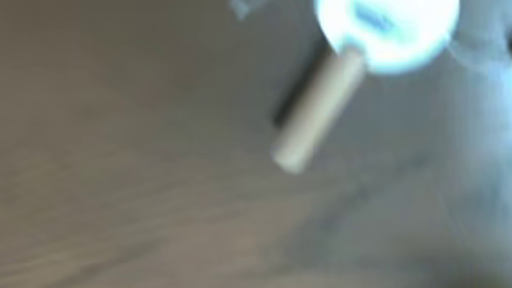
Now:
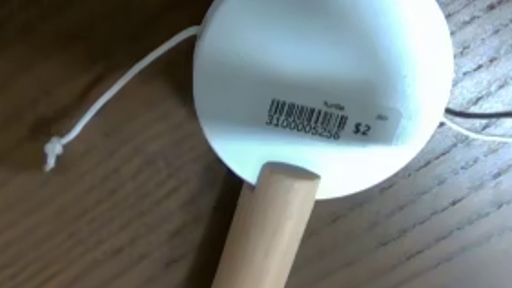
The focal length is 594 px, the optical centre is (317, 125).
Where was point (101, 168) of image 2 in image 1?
[255, 19]
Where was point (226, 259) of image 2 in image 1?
[309, 86]
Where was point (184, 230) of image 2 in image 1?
[290, 68]
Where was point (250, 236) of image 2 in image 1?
[326, 74]
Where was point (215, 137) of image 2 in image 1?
[321, 15]
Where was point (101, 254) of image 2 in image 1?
[241, 69]
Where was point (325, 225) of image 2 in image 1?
[369, 87]
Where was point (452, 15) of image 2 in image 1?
out of view
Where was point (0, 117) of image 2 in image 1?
out of view
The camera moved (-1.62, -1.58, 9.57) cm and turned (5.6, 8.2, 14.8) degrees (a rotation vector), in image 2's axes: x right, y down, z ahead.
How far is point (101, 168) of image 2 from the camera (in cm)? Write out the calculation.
Same point in image 1: (255, 19)
Lens distortion: small
With the camera's turn undone = (255, 19) rotated by (-5.6, -8.2, -14.8) degrees = (151, 106)
Shift in y = 106 − 168 = -62 px
Pixels from centre = 106 − 125 = -19 px
Depth = (focal length × move down − pixels from centre × move ahead) ÷ shift = (594 × (-1.58) − (-19) × 9.57) ÷ (-62) = (-938.52 − (-181.83)) ÷ (-62) = -756.69 ÷ (-62) = 12.2 cm
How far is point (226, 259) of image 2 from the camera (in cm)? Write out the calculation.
Same point in image 1: (309, 86)
Lens distortion: small
With the camera's turn undone = (309, 86) rotated by (-5.6, -8.2, -14.8) degrees = (222, 158)
Shift in y = 158 − 259 = -101 px
Pixels from centre = 158 − 125 = 33 px
Depth = (focal length × move down − pixels from centre × move ahead) ÷ shift = (594 × (-1.58) − 33 × 9.57) ÷ (-101) = (-938.52 − 315.81) ÷ (-101) = -1254.33 ÷ (-101) = 12.4 cm
